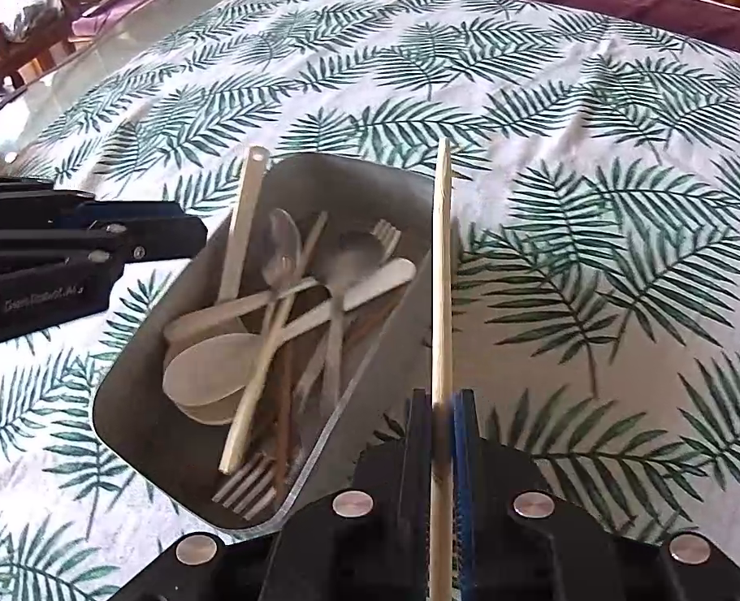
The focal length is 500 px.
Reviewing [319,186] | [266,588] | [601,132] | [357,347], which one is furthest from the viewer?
[601,132]

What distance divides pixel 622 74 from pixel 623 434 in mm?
373

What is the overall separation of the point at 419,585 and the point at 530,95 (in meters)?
0.43

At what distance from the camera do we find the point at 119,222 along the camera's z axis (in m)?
0.18

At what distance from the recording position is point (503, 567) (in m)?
0.07

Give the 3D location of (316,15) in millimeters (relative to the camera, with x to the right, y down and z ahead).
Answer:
(-83, -375, 587)

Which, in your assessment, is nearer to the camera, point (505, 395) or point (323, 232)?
point (505, 395)

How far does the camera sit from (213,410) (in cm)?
24.6

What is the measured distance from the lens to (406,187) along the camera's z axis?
0.945 ft

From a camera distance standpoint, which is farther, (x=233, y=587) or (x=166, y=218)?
(x=166, y=218)

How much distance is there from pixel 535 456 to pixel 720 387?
115 mm

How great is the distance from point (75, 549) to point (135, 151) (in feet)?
1.22

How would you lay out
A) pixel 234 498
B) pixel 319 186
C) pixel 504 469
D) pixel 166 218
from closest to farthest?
pixel 504 469
pixel 166 218
pixel 234 498
pixel 319 186

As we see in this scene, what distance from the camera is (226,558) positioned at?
7.1cm

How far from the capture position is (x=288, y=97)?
1.500 ft

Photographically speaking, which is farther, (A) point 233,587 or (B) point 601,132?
(B) point 601,132

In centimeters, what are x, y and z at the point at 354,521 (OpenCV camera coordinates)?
(-0.3, 3.7, 7.8)

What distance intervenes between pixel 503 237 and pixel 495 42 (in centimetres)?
29.4

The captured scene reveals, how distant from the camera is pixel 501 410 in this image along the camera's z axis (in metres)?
0.24

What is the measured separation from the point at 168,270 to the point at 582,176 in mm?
308

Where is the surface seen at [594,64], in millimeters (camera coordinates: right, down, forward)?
(222, -242, 432)

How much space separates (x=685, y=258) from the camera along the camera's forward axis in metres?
0.28

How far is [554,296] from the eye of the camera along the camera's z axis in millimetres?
279
